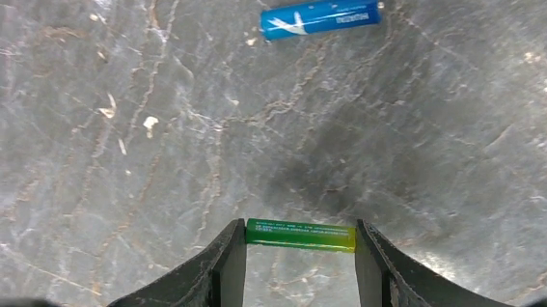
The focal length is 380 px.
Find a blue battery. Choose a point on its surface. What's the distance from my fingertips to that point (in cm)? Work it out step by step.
Where the fingertips would meet: pixel (301, 232), depth ≈ 14.9 cm
Blue battery: pixel (352, 11), depth ≈ 12.1 cm
Forward = object depth − fingertip depth = 12.1 − 14.9 = -2.8 cm
Right of the fingertips ≈ 1.7 cm
Down from the fingertips ≈ -7.5 cm
Total distance = √(forward² + right² + down²) = √((-2.8)² + 1.7² + (-7.5)²) = 8.2 cm
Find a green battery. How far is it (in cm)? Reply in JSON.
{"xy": [262, 231], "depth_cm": 14.6}
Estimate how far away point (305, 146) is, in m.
0.15
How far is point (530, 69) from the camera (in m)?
0.12
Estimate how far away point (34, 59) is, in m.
0.19
